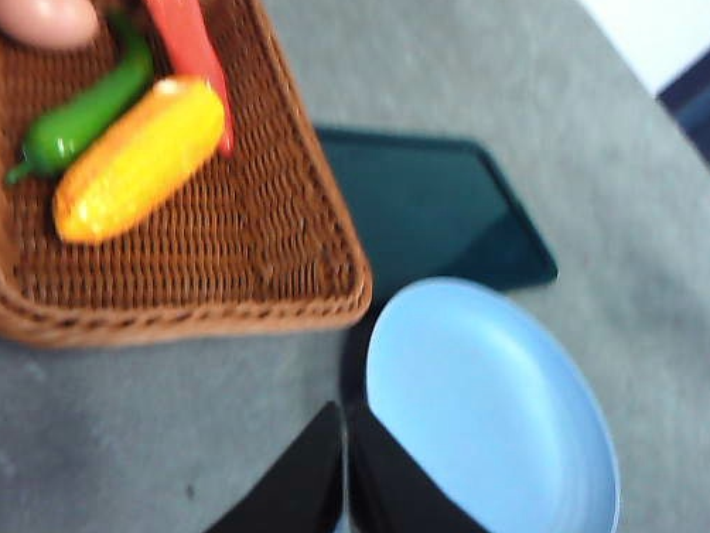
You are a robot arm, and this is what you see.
Prompt: Tell me the width of the corn seen at <157, 146> in the real world. Round it.
Response: I'd put it at 0.05 m.

Prompt: how far away is the plate seen at <481, 396> from the camera in this shot
Round it.
Response: Approximately 0.44 m.

Prompt: If you measured from the camera, would the corn seen at <157, 146> or the brown wicker basket seen at <255, 249> be closer?
Response: The corn is nearer the lens.

Prompt: Quick one: depth of the green pepper seen at <57, 139>? Round it.
Response: Maybe 0.33 m.

